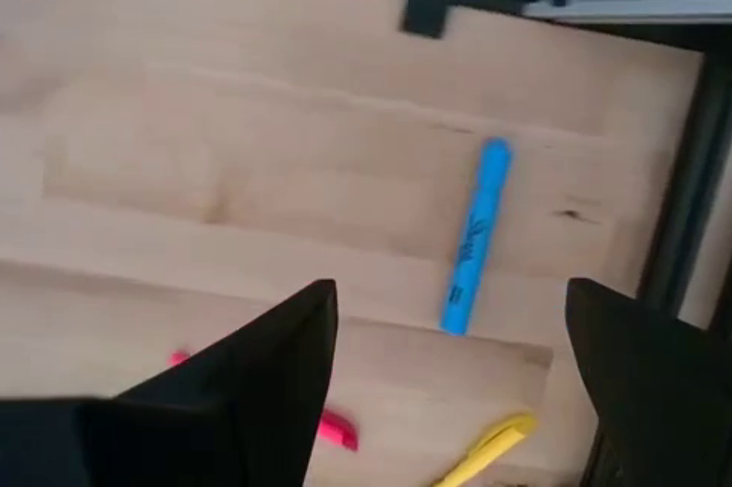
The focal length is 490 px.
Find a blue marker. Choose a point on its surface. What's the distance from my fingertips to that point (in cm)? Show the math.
Where the fingertips would meet: at (457, 304), depth ~ 11.0 cm
Blue marker: at (496, 155), depth ~ 28.7 cm
Forward = object depth - fingertip depth = 28.7 - 11.0 = 17.7 cm
Right of the fingertips ~ 3.9 cm
Down from the fingertips ~ -5.7 cm
Straight-line distance = sqrt(forward**2 + right**2 + down**2) = sqrt(17.7**2 + 3.9**2 + (-5.7)**2) = 19.0 cm
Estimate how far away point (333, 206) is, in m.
0.307
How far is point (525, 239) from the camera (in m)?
0.312
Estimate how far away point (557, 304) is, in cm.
32.1
